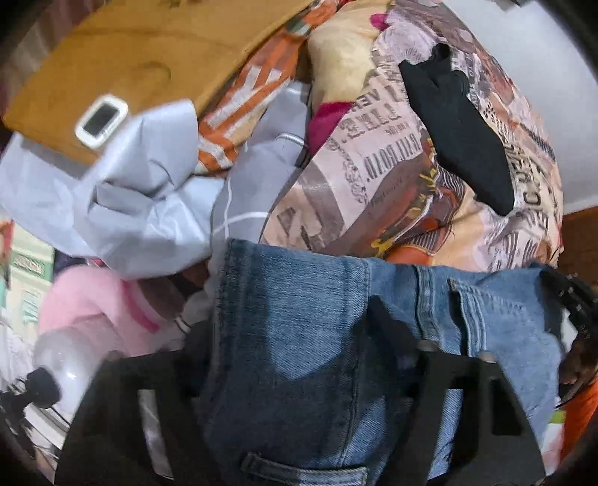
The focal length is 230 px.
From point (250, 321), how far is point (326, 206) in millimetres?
81

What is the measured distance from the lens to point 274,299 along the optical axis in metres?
0.10

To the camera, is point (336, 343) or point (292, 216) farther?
point (292, 216)

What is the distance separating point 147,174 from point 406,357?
0.17 meters

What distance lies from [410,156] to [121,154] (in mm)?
197

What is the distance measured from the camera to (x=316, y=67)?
0.18 metres

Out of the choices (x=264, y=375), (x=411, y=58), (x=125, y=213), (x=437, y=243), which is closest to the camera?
(x=264, y=375)

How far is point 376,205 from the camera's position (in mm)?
150

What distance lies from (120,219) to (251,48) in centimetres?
20.6

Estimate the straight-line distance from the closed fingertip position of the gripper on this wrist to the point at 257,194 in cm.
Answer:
7.3

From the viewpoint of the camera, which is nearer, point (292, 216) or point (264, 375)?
point (264, 375)

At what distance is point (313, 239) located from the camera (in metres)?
0.14

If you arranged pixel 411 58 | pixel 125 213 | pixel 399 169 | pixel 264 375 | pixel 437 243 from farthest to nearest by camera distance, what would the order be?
pixel 411 58 → pixel 437 243 → pixel 399 169 → pixel 125 213 → pixel 264 375

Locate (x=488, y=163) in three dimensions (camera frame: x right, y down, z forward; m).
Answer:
(0.301, -0.124, 0.259)

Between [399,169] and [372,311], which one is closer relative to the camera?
[372,311]

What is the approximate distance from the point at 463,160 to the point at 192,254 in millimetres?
328

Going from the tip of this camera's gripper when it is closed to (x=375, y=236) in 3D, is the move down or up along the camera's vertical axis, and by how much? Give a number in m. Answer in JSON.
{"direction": "up", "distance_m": 0.038}

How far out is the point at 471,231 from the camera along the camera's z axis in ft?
0.64

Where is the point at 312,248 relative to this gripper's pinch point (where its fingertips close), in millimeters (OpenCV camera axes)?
(8, -30, 15)

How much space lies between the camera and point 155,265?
0.14 m

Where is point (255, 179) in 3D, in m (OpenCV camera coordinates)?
(-0.031, -0.043, 0.152)

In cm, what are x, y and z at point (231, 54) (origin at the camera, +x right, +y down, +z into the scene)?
(-6.7, -18.2, 16.2)

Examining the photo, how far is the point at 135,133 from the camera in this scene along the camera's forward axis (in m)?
0.10

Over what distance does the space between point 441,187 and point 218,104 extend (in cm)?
24.4

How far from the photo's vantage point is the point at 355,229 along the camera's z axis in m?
0.15

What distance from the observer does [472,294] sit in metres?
0.12

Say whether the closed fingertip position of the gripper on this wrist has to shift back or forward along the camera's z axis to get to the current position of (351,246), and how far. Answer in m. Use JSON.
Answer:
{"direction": "forward", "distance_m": 0.020}
